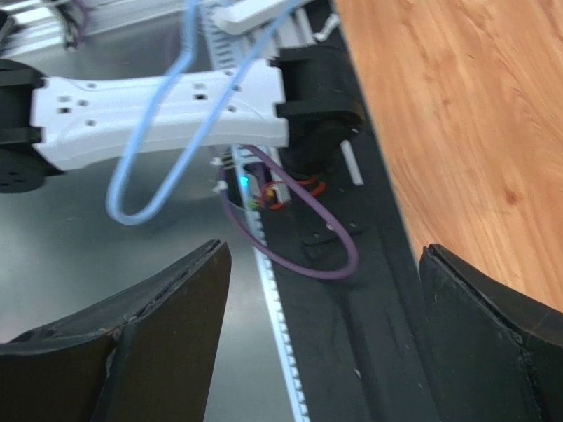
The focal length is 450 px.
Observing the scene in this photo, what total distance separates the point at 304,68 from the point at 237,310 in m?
0.241

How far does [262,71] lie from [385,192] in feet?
0.628

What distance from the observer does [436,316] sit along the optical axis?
0.400 ft

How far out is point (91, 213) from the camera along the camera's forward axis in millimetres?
520

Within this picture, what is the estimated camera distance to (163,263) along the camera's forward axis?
488mm

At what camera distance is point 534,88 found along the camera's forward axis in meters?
0.489

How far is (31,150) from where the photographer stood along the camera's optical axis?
0.347 metres

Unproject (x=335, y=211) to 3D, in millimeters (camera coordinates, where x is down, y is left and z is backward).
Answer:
(1, -57, -473)

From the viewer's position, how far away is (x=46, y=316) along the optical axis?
488 mm

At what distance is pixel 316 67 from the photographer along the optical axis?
36.7 centimetres

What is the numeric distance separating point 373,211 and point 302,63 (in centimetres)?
17.9

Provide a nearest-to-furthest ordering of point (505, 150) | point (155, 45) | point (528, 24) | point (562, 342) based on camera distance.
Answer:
1. point (562, 342)
2. point (505, 150)
3. point (528, 24)
4. point (155, 45)

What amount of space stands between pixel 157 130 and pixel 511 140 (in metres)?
0.368

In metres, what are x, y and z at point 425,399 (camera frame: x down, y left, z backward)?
(0.173, -0.132, -0.405)

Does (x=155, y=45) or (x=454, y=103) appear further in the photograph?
(x=155, y=45)

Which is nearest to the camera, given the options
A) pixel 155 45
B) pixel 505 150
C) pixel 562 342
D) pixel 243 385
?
pixel 562 342

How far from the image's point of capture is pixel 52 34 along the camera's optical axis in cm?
61.2

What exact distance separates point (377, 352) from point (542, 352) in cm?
38.4

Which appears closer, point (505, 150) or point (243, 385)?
point (243, 385)

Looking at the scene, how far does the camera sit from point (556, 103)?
47.8 cm

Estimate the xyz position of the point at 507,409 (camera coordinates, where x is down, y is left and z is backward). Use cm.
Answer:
(3.4, -3.9, -7.4)

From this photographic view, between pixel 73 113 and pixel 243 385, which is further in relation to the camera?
pixel 243 385

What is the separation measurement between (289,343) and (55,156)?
259 mm
